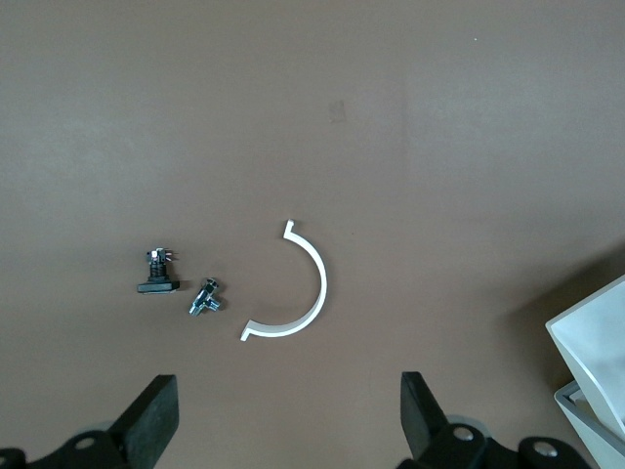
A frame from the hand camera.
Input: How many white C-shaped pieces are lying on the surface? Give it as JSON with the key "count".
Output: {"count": 1}
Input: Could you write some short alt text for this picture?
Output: A robot gripper looks over a plain brownish-grey surface with a few small parts lying on it and a pale container at the right edge.
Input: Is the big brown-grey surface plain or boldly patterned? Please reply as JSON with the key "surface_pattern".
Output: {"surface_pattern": "plain"}
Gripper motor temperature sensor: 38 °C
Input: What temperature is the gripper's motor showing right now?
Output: 38 °C
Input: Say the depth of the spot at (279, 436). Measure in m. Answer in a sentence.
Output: Judging by eye, the spot at (279, 436) is 0.615m from the camera.
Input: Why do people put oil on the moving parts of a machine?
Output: Oil reduces friction, so the parts move smoothly and wear out more slowly.
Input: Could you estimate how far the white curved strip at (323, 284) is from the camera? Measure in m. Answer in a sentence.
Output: The white curved strip at (323, 284) sits 0.562m from the camera.
